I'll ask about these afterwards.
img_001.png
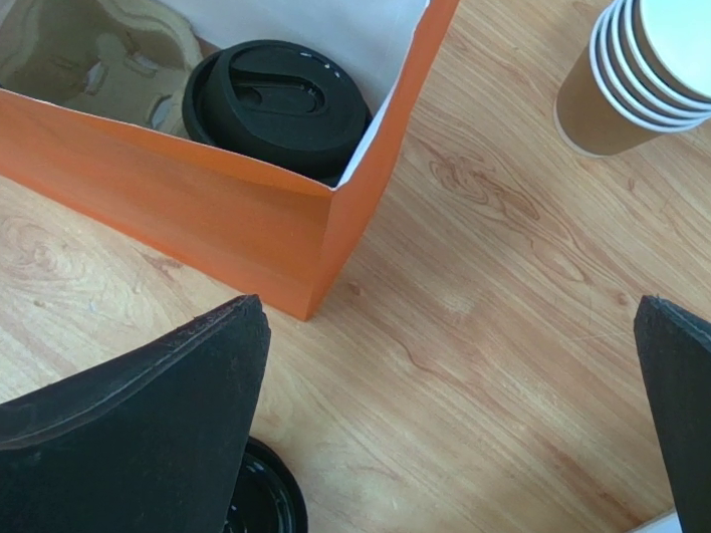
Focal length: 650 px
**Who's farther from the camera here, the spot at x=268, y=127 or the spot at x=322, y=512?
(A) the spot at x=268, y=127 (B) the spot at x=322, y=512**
B

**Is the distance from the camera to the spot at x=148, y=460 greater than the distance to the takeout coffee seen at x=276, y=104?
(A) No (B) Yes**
A

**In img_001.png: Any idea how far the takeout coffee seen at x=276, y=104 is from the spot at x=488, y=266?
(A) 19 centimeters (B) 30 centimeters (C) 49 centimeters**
A

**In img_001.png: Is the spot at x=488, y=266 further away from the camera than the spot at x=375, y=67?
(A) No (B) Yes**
B

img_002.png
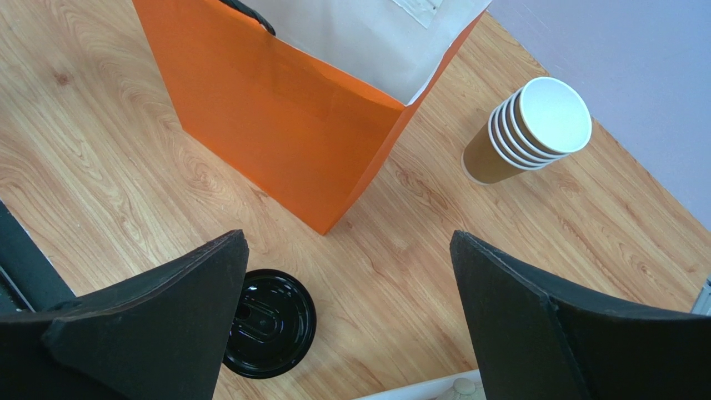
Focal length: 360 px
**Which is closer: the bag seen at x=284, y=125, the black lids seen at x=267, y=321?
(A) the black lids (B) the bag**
B

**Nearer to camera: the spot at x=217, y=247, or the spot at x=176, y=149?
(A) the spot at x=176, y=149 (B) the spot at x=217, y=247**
B

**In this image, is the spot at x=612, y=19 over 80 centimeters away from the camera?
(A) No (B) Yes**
A

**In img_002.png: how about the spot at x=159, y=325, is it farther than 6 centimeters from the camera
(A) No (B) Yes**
B

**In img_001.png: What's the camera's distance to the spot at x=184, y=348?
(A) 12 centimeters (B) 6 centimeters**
A

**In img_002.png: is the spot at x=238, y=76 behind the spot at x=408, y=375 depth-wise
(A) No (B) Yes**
A

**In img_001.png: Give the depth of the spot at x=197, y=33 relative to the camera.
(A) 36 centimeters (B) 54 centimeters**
A

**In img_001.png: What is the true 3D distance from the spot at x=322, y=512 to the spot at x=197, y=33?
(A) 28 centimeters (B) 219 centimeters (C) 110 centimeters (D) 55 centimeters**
A

